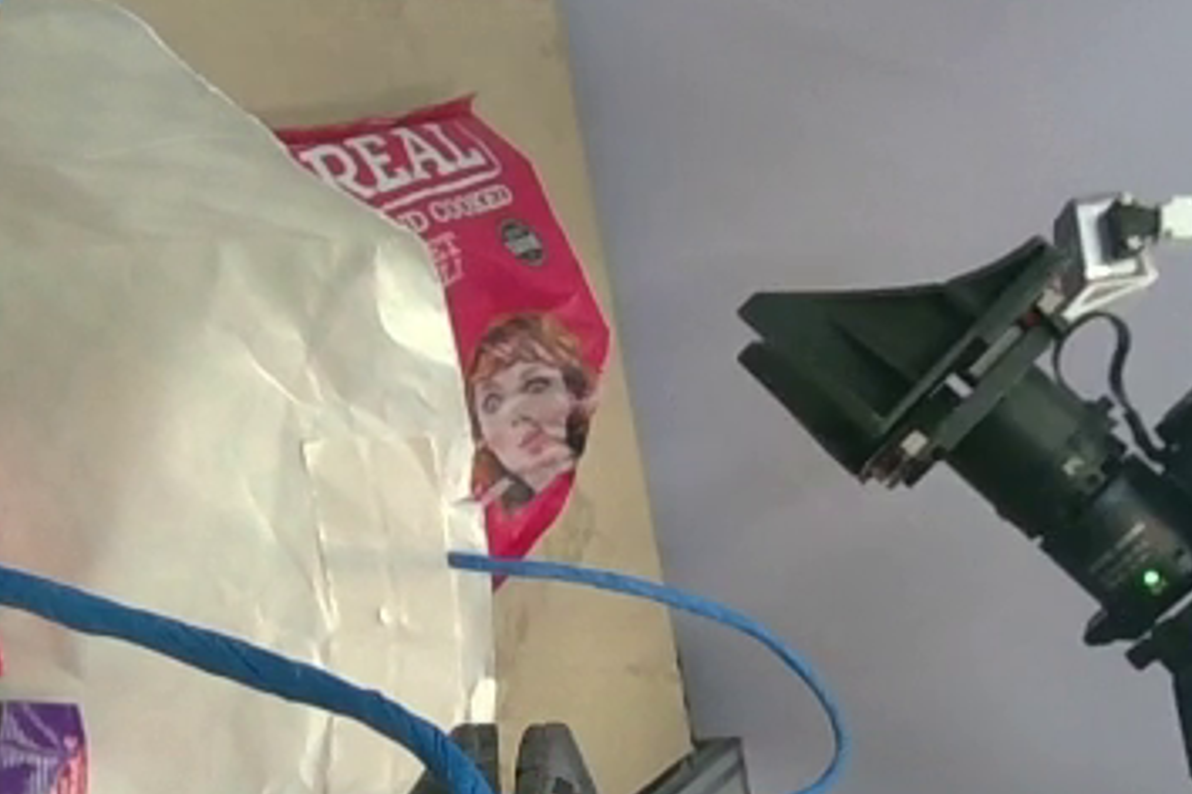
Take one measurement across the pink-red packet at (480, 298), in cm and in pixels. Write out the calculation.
True span ≈ 21.3 cm
Edges: (390, 120), (572, 477)
Apparent span = √((572 - 390)² + (477 - 120)²) = 401 px
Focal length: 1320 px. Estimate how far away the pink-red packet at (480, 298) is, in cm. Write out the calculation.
Depth = focal length × true span / apparent span = 1320 × 21.3 / 401 = 70.1 cm
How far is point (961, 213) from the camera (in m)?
0.83
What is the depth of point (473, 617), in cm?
39.4
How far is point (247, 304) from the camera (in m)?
0.37
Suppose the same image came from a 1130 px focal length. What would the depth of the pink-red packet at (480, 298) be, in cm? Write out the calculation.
Depth = focal length × true span / apparent span = 1130 × 21.3 / 401 = 60.0 cm
